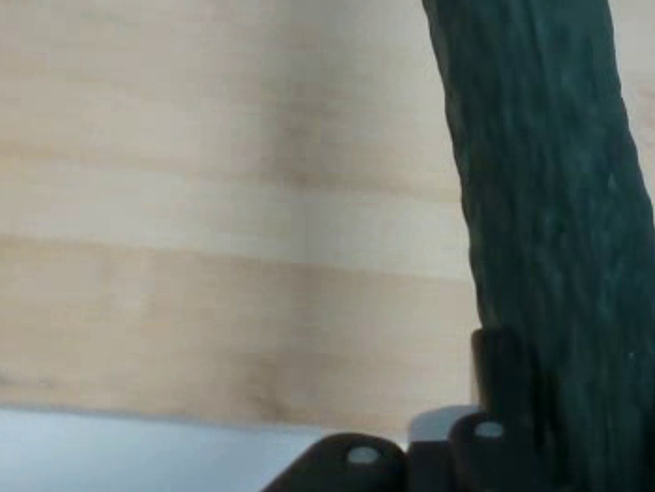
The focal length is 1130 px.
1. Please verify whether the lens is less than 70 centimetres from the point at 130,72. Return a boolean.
True
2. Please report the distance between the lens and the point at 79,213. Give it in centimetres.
32.3 centimetres
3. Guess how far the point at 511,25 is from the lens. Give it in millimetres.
195 millimetres
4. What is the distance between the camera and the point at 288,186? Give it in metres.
0.329 metres
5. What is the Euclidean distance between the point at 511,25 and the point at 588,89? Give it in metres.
0.017 metres
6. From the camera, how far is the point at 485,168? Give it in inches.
7.6 inches
